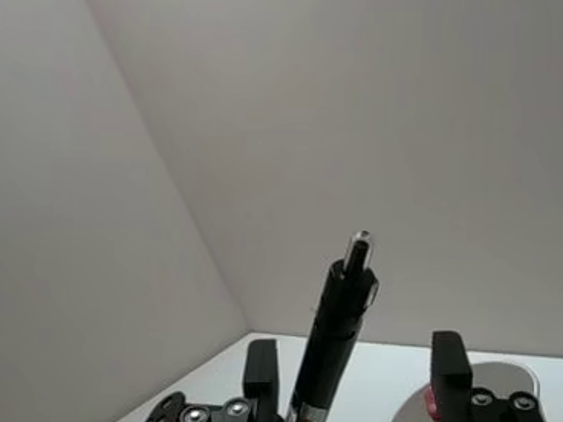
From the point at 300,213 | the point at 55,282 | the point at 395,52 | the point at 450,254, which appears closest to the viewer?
the point at 395,52

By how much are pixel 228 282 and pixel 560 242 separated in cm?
66.6

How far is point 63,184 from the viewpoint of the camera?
0.950m

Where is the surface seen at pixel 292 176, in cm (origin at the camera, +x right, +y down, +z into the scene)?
(1.5, -4.3, 74.5)

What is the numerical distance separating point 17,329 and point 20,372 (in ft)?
0.197

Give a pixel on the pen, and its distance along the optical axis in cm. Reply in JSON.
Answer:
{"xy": [331, 335], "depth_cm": 14.6}

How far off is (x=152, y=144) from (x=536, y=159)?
704 millimetres

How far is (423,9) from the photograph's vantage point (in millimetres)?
477

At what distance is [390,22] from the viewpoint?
51.1 cm

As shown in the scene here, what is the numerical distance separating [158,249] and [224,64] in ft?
1.235

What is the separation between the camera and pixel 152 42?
0.874 metres

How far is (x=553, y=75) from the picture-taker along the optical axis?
1.355 ft

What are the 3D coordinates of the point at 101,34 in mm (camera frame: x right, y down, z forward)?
(-291, -289, 998)

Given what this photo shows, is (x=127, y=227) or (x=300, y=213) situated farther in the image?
(x=127, y=227)

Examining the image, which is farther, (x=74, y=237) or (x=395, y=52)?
(x=74, y=237)

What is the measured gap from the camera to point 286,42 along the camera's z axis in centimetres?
63.6

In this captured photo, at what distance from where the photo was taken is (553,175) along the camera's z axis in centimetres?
45.0

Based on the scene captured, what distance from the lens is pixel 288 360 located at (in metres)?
0.852
